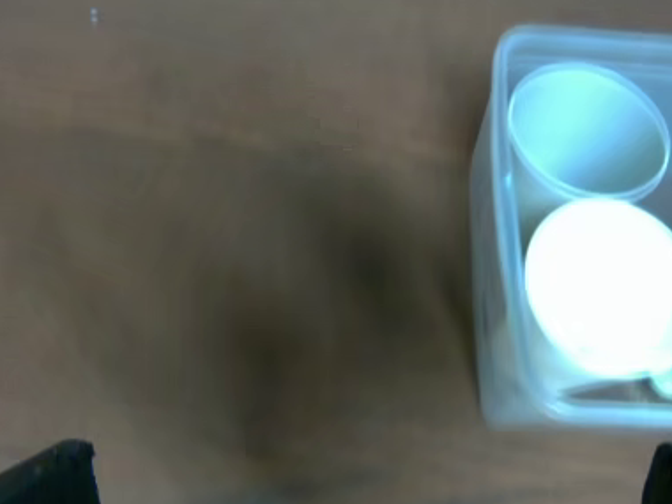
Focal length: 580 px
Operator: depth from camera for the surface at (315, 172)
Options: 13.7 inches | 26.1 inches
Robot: 13.7 inches
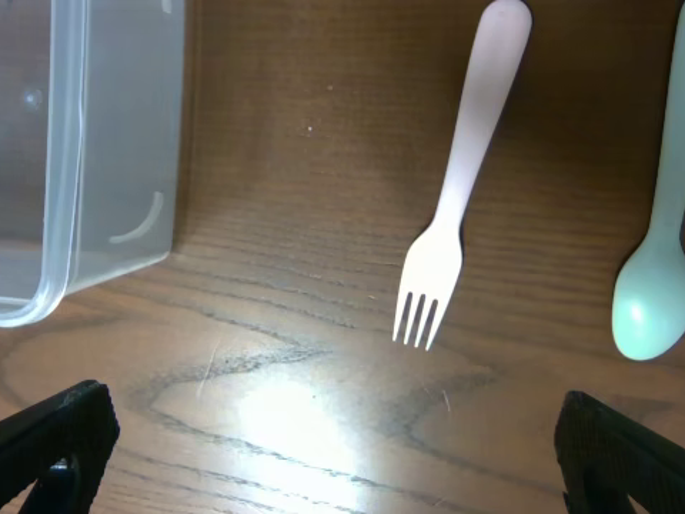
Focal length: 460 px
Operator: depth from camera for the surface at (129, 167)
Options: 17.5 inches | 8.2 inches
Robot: 8.2 inches
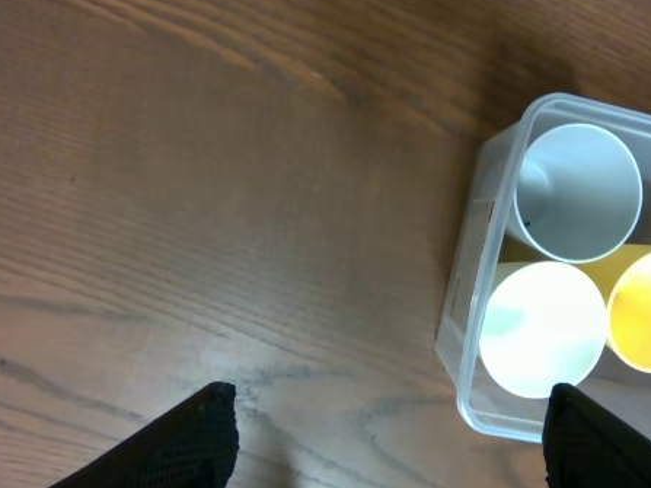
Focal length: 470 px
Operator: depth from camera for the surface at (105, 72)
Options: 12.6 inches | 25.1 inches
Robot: 12.6 inches
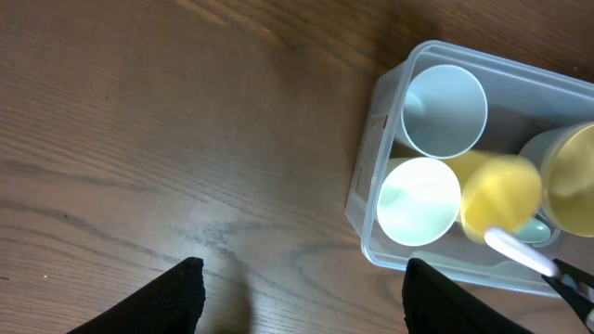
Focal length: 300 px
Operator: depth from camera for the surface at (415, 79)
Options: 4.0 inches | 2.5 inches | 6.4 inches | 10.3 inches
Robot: 10.3 inches
